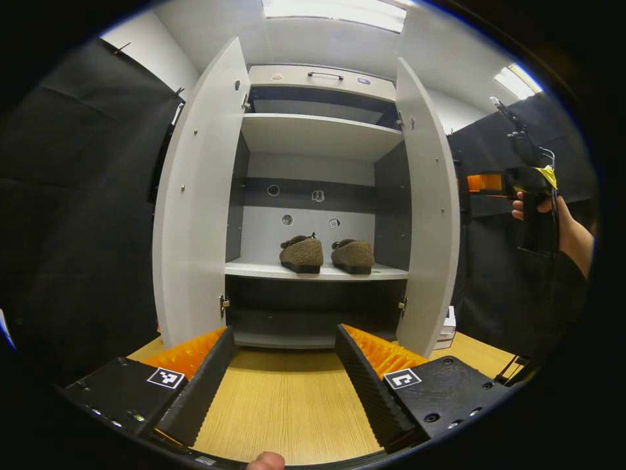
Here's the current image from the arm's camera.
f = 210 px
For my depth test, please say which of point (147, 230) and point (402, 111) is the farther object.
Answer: Point (147, 230)
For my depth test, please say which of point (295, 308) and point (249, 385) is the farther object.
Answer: Point (295, 308)
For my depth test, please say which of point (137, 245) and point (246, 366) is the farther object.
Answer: Point (137, 245)
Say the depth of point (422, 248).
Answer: 434 millimetres
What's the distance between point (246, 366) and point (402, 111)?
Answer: 938 millimetres
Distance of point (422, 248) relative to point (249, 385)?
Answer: 559 millimetres
